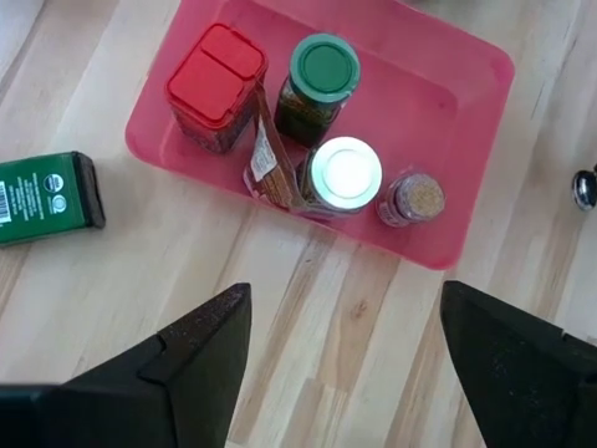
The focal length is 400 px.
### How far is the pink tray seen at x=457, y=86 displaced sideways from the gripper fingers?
12.3 cm right

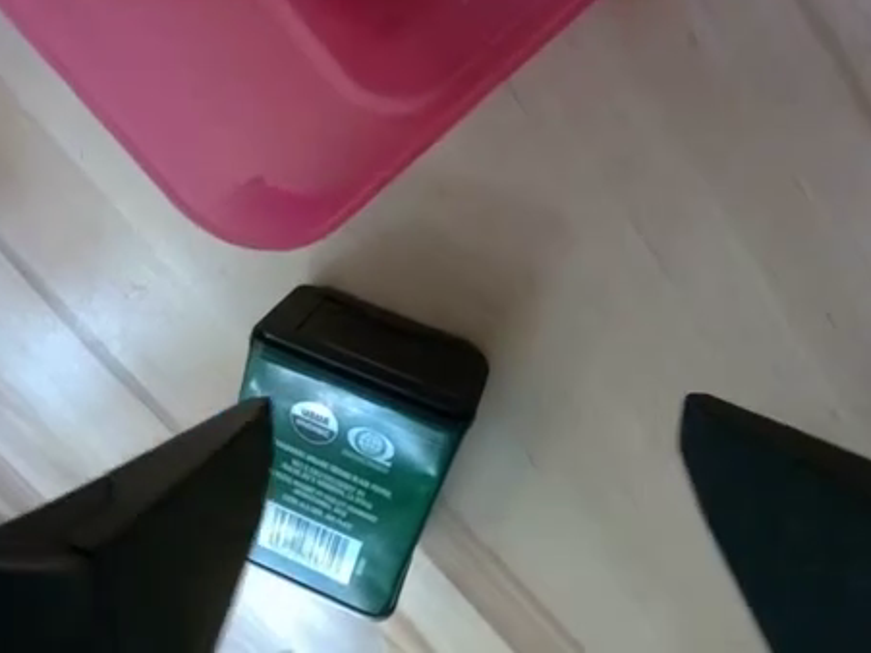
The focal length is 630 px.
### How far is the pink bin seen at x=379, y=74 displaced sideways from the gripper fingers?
2.0 cm left

